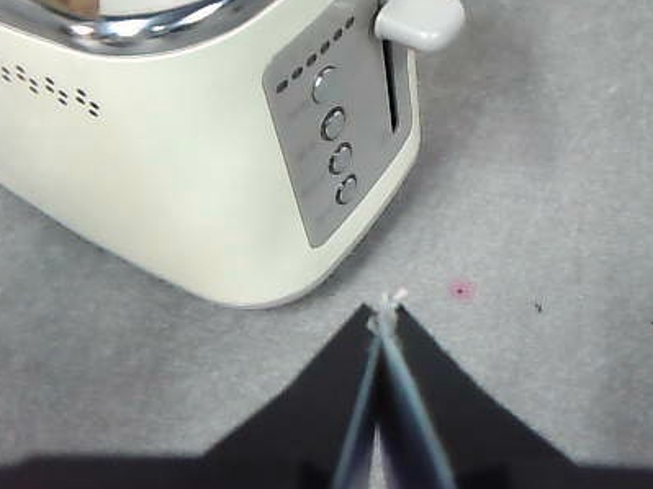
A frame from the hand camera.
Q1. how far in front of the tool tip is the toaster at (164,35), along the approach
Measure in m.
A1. 0.096 m

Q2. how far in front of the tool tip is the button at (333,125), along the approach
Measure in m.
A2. 0.155 m

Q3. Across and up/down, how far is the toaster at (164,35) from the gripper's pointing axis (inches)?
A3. left by 2.6 in; up by 1.3 in

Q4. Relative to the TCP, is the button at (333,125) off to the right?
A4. no

